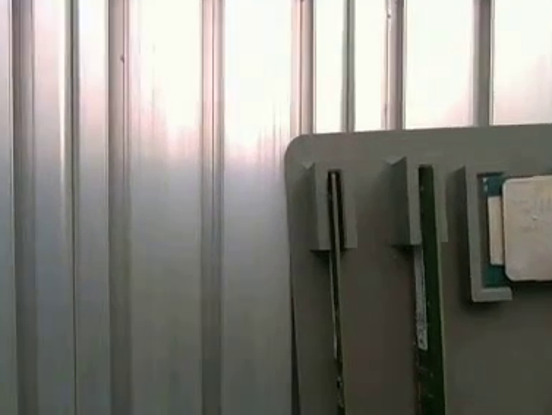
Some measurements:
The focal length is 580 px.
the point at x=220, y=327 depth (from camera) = 9.8 in
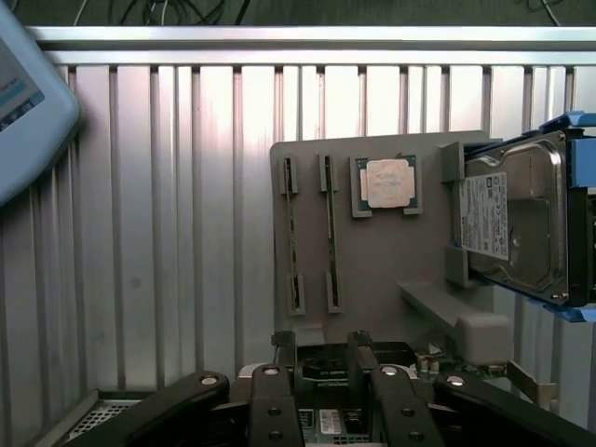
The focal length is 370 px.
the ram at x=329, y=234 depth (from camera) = 13.4 in
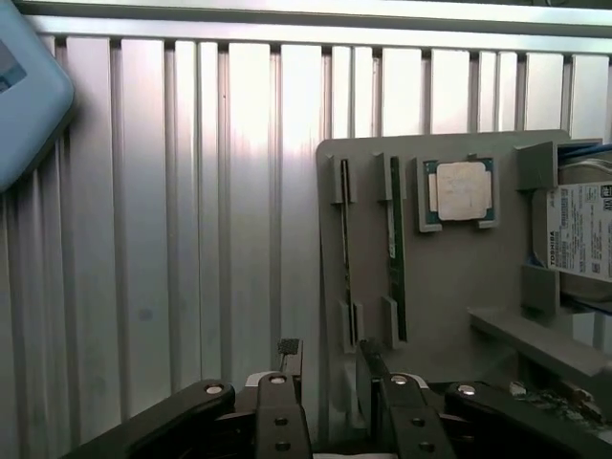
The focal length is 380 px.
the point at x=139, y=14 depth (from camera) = 11.0 in
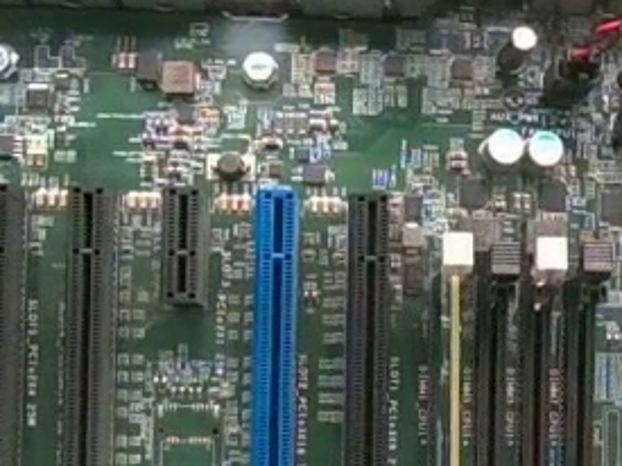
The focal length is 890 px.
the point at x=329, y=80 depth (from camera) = 8.4 in
